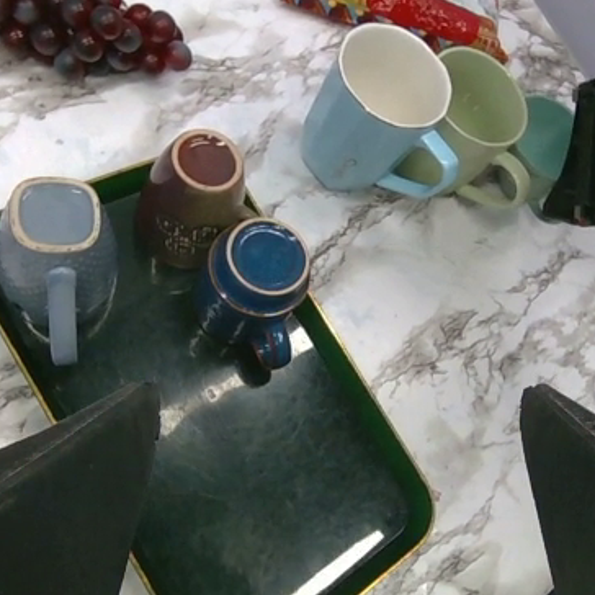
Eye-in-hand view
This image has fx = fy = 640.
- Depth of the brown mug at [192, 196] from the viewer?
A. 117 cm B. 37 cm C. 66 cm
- B.
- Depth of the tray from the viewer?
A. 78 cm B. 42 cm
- B.
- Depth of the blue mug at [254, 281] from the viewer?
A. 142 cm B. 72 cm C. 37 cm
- C.
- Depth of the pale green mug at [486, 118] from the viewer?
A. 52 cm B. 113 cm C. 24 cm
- A.
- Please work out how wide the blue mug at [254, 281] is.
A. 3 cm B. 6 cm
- B.
